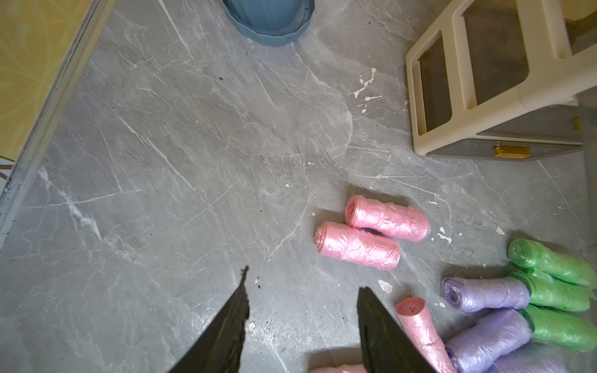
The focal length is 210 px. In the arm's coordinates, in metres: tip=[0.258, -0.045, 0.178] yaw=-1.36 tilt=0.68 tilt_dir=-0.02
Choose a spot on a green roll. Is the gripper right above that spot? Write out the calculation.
Green roll: at (529, 254)
Where the gripper would land: (275, 251)
Error right in the picture: about 0.348 m
Error up in the picture: about -0.010 m
Picture right, in the arm's axes = (cos(yaw), sin(yaw)) = (cos(-1.36), sin(-1.36)) = (0.209, -0.978)
Picture up, in the arm's axes = (-sin(yaw), cos(yaw)) = (0.978, 0.209)
Move = error right * picture right + error up * picture up = 0.348 * (0.209, -0.978) + (-0.010) * (0.978, 0.209) = (0.063, -0.342) m
Target = tip + move = (0.258, -0.045) + (0.063, -0.342) = (0.321, -0.387) m
Distance to move = sqrt(0.063^2 + (-0.342)^2) = 0.348 m
Lined up (within 0.02 m)? 0.348 >= 0.02, so no
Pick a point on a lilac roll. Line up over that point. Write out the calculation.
Lilac roll: at (471, 296)
Where the gripper would land: (275, 251)
Error right in the picture: about 0.239 m
Error up in the picture: about -0.052 m
Picture right, in the arm's axes = (cos(yaw), sin(yaw)) = (cos(-1.36), sin(-1.36)) = (0.209, -0.978)
Picture up, in the arm's axes = (-sin(yaw), cos(yaw)) = (0.978, 0.209)
Move = error right * picture right + error up * picture up = 0.239 * (0.209, -0.978) + (-0.052) * (0.978, 0.209) = (-0.001, -0.245) m
Target = tip + move = (0.258, -0.045) + (-0.001, -0.245) = (0.257, -0.290) m
Distance to move = sqrt((-0.001)^2 + (-0.245)^2) = 0.245 m
Lined up before moving (within 0.02 m)? 0.245 >= 0.02, so no
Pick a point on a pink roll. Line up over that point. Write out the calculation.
Pink roll: at (401, 222)
Where the gripper would land: (275, 251)
Error right in the picture: about 0.151 m
Error up in the picture: about 0.032 m
Picture right, in the arm's axes = (cos(yaw), sin(yaw)) = (cos(-1.36), sin(-1.36)) = (0.209, -0.978)
Picture up, in the arm's axes = (-sin(yaw), cos(yaw)) = (0.978, 0.209)
Move = error right * picture right + error up * picture up = 0.151 * (0.209, -0.978) + 0.032 * (0.978, 0.209) = (0.063, -0.141) m
Target = tip + move = (0.258, -0.045) + (0.063, -0.141) = (0.321, -0.186) m
Distance to move = sqrt(0.063^2 + (-0.141)^2) = 0.154 m
Lined up before moving (within 0.02 m)? 0.154 >= 0.02, so no
